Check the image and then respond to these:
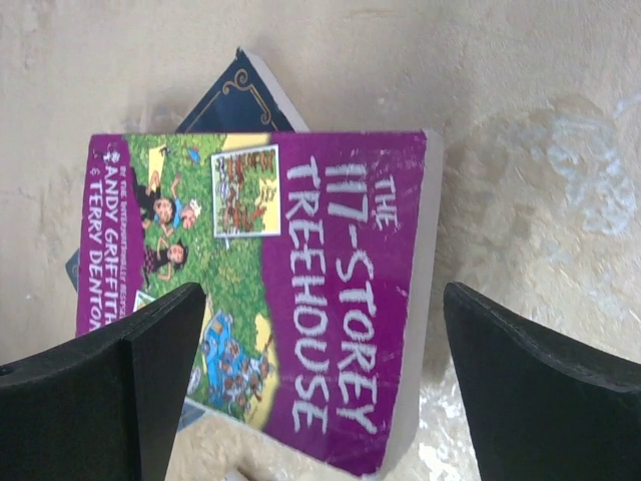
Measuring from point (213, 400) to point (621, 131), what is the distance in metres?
0.200

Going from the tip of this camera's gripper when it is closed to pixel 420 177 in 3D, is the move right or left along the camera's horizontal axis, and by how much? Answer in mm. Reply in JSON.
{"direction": "right", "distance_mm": 35}

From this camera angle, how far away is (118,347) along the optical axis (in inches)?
3.59

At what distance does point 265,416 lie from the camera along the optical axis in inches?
7.13

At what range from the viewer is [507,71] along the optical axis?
0.177m

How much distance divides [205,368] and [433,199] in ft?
0.423

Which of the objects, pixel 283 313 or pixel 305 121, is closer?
pixel 283 313

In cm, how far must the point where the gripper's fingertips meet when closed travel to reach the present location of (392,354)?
3.6

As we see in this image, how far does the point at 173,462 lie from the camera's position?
0.308 metres

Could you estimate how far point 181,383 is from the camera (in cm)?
12.8

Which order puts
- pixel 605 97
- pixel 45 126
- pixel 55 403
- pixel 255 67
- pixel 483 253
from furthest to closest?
pixel 45 126 > pixel 255 67 > pixel 483 253 > pixel 605 97 > pixel 55 403

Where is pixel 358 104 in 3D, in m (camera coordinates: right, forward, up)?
(0.018, 0.210, 0.065)

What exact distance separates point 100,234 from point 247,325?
0.112 m

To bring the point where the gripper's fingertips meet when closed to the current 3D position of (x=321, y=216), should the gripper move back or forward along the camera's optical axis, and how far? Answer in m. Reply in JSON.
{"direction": "forward", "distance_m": 0.026}

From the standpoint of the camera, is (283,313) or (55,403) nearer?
(55,403)

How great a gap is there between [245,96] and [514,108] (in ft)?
0.412

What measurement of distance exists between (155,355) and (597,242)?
0.165 meters

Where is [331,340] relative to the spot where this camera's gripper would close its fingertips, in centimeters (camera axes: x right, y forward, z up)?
(0.3, 2.3, -2.2)

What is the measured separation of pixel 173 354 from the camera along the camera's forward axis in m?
0.121

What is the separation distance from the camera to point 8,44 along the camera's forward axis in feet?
1.126

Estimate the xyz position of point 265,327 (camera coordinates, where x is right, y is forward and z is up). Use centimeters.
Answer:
(-2.4, 18.9, -3.8)

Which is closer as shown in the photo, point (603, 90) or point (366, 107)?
point (603, 90)

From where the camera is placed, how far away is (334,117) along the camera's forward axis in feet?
0.711

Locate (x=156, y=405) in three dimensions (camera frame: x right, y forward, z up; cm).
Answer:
(-4.1, 10.9, -4.1)

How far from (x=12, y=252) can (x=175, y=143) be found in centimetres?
26.3

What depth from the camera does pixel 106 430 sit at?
8.5cm

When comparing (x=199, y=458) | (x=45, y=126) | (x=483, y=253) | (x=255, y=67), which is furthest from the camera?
(x=45, y=126)
